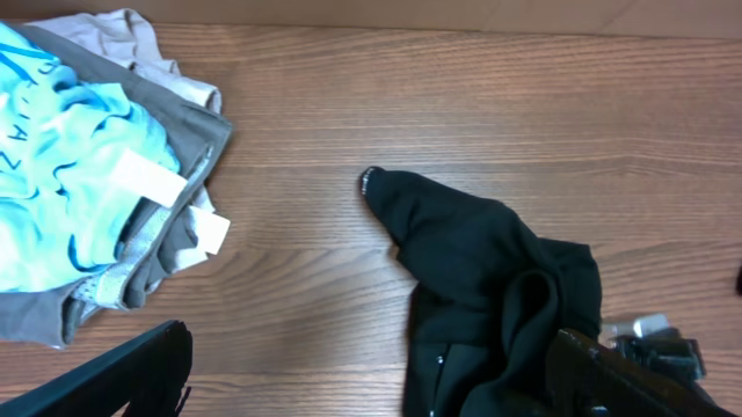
depth from camera for the cloth at x=508, y=287
Measure in inches. 13.5 in.
Whether the cloth at x=508, y=287 is to the gripper's right. Yes.
